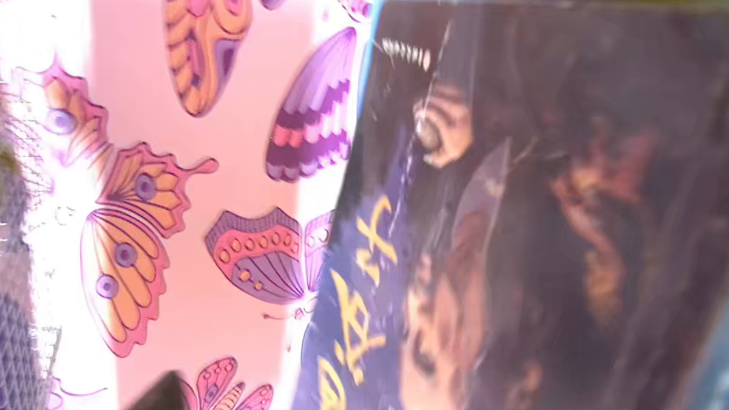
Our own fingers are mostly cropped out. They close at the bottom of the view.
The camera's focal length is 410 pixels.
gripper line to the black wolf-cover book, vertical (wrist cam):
Up: 5 centimeters
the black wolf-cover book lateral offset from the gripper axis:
Right: 4 centimeters
